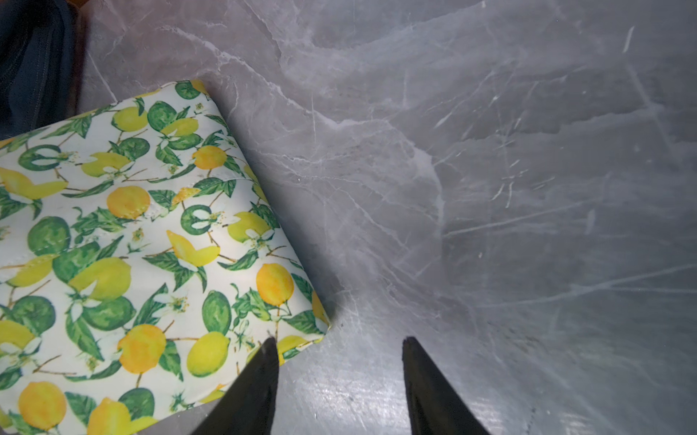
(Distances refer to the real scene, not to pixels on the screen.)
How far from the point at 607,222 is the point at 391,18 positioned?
166 millimetres

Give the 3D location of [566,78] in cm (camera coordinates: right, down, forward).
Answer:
(11.1, -6.7, 12.7)

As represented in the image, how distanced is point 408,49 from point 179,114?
0.184 metres

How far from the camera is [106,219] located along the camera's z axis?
0.513 ft

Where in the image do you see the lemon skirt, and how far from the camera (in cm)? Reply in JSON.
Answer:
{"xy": [131, 244], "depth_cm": 15.3}

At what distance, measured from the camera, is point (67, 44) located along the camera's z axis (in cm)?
32.4

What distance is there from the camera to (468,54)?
14.6 cm

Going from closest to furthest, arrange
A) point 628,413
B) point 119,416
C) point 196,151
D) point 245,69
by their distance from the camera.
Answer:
point 628,413, point 119,416, point 196,151, point 245,69

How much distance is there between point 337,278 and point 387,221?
4.9 cm

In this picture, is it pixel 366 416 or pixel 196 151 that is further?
pixel 196 151

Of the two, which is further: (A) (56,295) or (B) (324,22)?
(B) (324,22)

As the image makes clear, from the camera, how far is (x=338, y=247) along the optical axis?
0.553ft

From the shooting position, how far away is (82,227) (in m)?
0.152

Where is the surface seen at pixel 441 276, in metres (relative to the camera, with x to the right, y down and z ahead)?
(0.053, 0.032, 0.143)

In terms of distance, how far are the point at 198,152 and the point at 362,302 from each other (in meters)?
0.159

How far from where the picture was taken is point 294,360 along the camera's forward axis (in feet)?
0.575

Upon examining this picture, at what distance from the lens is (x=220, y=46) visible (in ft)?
0.757

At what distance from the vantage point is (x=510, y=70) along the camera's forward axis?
13.7 cm
